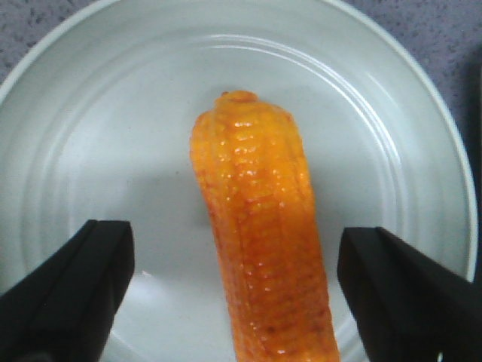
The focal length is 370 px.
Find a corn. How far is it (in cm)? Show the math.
Location: (250, 165)
Edge pixels: (215, 242), (315, 219)
Span in pixels = √((315 - 215)² + (242 - 219)²) = 103 px
Real span ≈ 3.6 cm
Depth = focal length · real span / span in pixels = 370 · 3.6 / 103 = 12.9 cm
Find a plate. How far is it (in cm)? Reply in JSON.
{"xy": [102, 103], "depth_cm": 15.4}
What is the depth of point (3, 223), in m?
0.14
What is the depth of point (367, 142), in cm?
16.7
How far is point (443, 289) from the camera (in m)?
0.07
